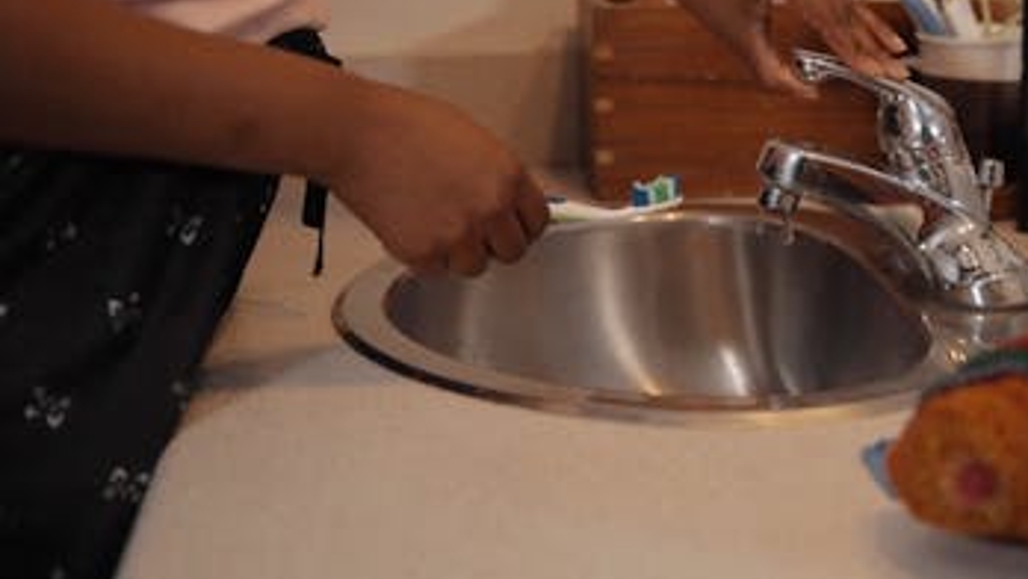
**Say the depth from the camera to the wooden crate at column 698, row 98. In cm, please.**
Roughly 169.1cm from the viewpoint.

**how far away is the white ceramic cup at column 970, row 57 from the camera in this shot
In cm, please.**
Depth: 165.1cm.

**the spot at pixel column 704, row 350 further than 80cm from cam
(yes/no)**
Yes

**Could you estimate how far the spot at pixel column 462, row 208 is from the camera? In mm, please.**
I'd estimate 1277mm.

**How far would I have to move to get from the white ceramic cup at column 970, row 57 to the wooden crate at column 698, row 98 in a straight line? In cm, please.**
Best guess: 17.8cm.

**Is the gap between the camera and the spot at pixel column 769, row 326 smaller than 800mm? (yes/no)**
No

